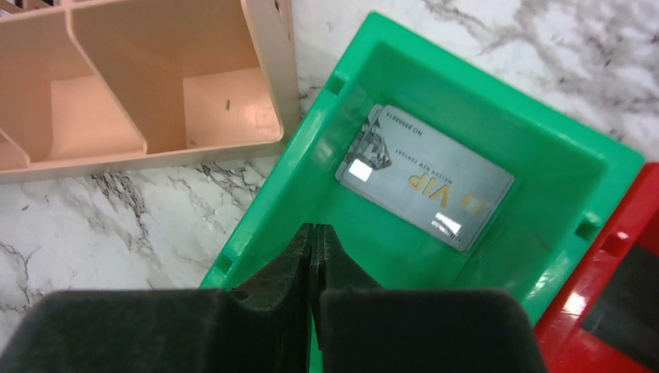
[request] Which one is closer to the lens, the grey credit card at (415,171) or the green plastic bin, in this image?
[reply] the green plastic bin
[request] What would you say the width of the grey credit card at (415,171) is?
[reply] 55 mm
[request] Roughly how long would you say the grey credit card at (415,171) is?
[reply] 90 mm
